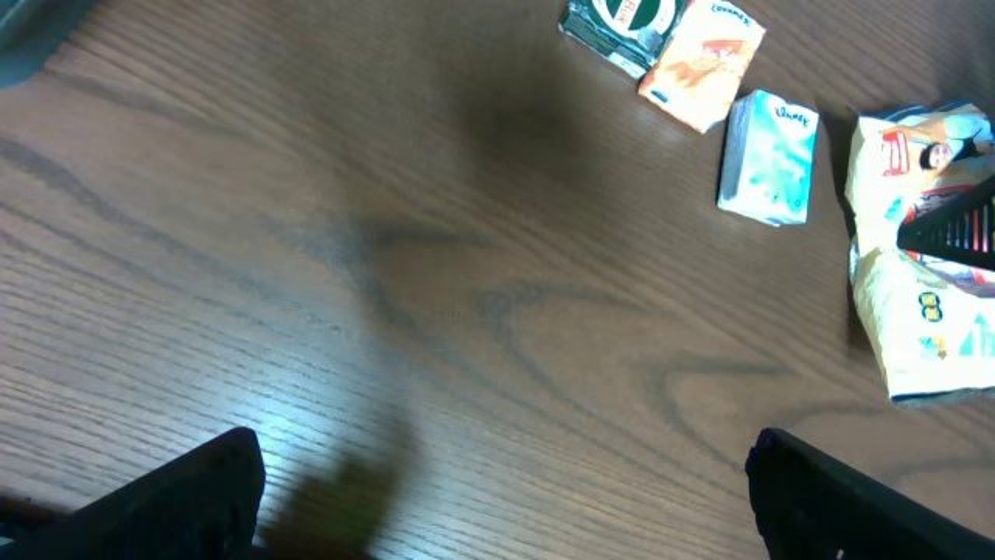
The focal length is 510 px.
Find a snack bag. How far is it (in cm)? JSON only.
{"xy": [692, 80], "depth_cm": 30.1}
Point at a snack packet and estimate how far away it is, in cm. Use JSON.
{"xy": [624, 28], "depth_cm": 29.0}
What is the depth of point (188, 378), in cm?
24.4
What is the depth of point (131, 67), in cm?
24.7
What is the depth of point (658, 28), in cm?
29.4
